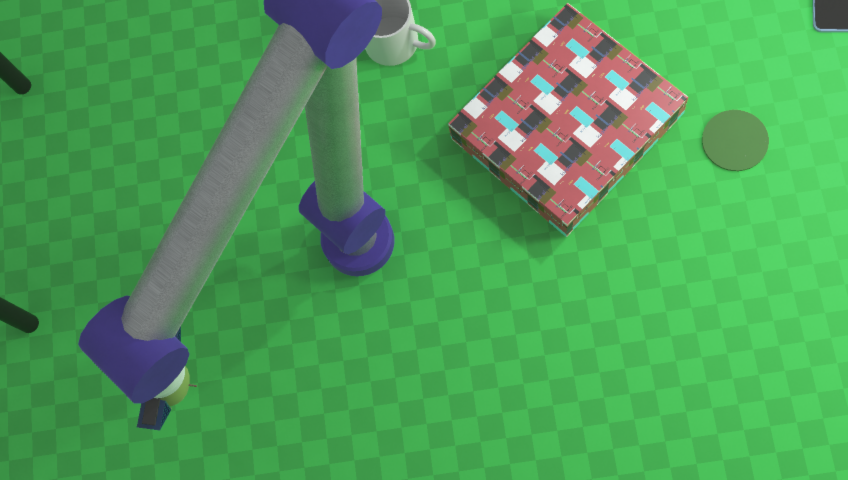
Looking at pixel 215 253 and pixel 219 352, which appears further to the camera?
pixel 219 352

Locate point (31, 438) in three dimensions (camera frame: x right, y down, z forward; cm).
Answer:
(-55.2, 27.9, 162.8)

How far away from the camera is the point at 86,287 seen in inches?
66.33

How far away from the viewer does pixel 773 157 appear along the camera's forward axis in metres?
1.632

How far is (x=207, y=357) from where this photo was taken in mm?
1635

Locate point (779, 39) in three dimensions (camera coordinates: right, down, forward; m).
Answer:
(0.516, -0.291, 1.682)

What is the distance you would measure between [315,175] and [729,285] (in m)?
0.596

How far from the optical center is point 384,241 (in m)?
1.620

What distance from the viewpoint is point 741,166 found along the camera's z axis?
1629 mm

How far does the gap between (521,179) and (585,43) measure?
22.3cm

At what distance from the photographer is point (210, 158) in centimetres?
114.6

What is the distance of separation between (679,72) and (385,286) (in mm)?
528

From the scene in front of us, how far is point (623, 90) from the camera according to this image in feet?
5.323

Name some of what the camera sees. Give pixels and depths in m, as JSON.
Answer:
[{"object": "box", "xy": [567, 118], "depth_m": 1.619}]

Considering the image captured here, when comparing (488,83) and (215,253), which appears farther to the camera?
(488,83)

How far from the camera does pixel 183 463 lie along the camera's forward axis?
1.595 m

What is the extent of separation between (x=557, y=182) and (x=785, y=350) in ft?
1.245
